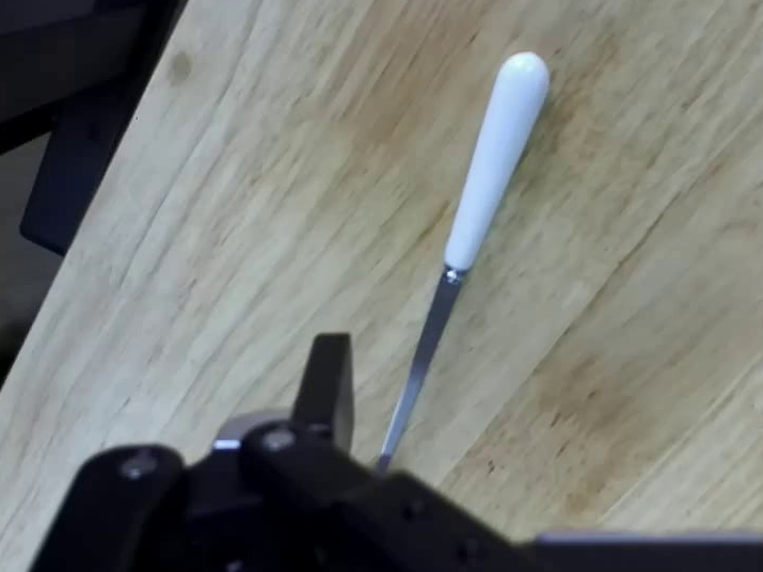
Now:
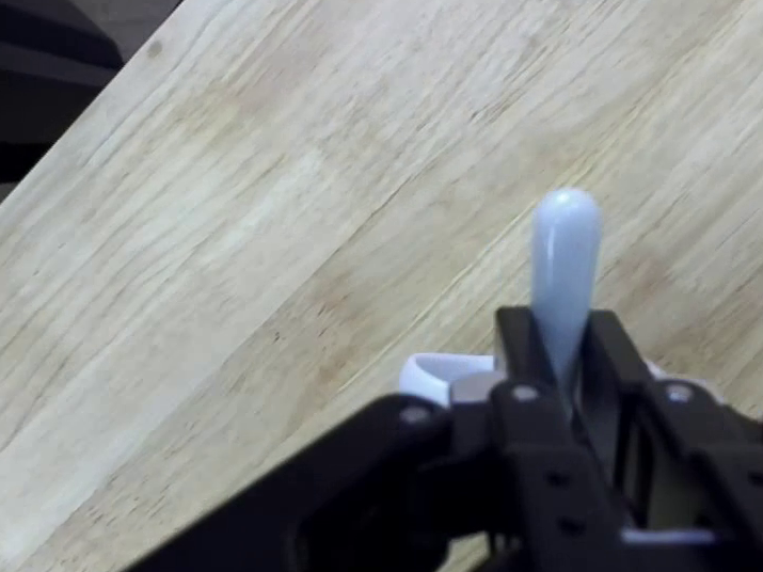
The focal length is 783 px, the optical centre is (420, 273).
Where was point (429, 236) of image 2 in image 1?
[722, 280]
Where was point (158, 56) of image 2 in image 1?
[189, 78]
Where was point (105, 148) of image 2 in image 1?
[147, 251]
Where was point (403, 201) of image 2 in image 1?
[671, 233]
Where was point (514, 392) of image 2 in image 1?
on the gripper
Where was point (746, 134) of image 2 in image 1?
out of view
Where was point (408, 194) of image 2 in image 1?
[678, 221]
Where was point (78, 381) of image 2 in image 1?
hidden
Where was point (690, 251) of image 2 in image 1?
out of view
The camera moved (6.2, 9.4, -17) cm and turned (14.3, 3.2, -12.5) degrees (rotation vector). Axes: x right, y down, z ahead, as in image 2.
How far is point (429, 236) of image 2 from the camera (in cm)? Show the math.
Same point in image 1: (722, 280)
Lens distortion: small
Corrected for the turn = (722, 280) rotated by (-14.3, -3.2, 12.5) degrees = (655, 540)
Parallax in y = 540 - 236 = 304 px
Pixels from centre = 540 - 273 = 267 px
Depth = (focal length * move down - pixels from centre * move ahead) / parallax = (783 * 9.4 - 267 * (-17)) / 304 = (7360.2 - (-4539)) / 304 = 11899.2 / 304 = 39.1 cm
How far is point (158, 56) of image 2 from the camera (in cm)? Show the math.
Same point in image 1: (189, 78)
Lens distortion: small
Corrected for the turn = (189, 78) rotated by (-14.3, -3.2, 12.5) degrees = (177, 226)
Parallax in y = 226 - 56 = 170 px
Pixels from centre = 226 - 273 = -47 px
Depth = (focal length * move down - pixels from centre * move ahead) / parallax = (783 * 9.4 - (-47) * (-17)) / 170 = (7360.2 - 799) / 170 = 6561.2 / 170 = 38.6 cm
